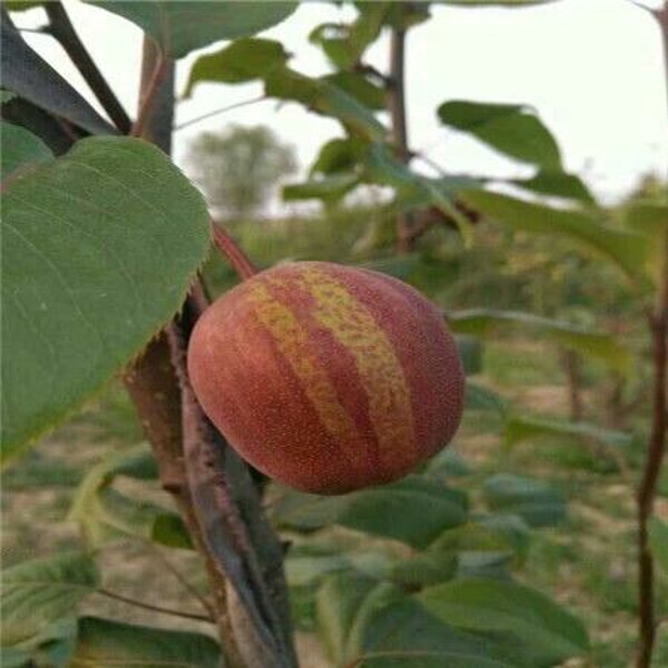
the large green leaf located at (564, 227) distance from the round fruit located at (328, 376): 20.8 cm
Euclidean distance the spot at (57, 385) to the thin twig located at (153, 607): 20.6 cm
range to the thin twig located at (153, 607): 46.3 cm
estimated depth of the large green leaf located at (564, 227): 49.8 cm
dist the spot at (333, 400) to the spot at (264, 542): 8.9 cm
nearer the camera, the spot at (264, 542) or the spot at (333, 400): the spot at (333, 400)
